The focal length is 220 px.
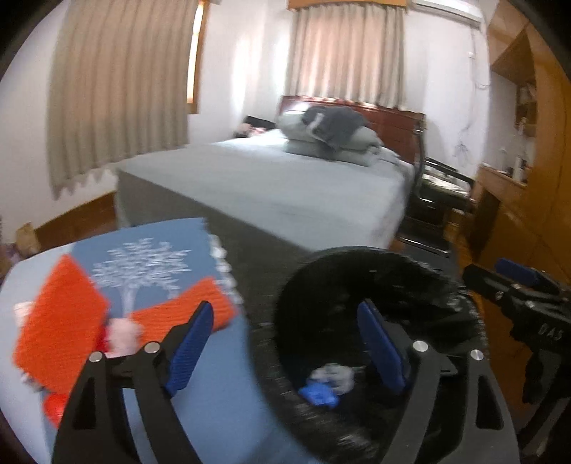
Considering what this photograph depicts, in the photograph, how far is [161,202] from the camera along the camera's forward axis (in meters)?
0.90

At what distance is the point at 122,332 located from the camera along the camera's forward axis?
6.45 inches

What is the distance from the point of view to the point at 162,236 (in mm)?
388

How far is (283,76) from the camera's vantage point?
225.4 centimetres

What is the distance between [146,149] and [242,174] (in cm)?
151.5

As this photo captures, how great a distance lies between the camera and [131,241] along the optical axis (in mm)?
358

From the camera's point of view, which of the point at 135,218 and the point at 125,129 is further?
the point at 125,129

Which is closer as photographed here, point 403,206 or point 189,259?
point 189,259

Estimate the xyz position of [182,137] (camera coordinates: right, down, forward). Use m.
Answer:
(-1.103, -1.135, 1.946)

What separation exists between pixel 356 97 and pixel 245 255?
2.23 meters

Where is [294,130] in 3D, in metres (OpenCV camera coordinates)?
(0.068, -0.840, 1.464)

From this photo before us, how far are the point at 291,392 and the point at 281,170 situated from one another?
3.321 feet

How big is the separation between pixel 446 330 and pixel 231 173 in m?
0.96

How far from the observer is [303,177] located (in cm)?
93.8

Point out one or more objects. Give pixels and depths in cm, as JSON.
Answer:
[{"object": "counter", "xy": [214, 393], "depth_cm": 16.7}]

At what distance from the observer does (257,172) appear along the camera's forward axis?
3.164 feet

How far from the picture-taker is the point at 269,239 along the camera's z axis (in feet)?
1.90

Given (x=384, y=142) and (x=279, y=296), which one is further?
(x=384, y=142)
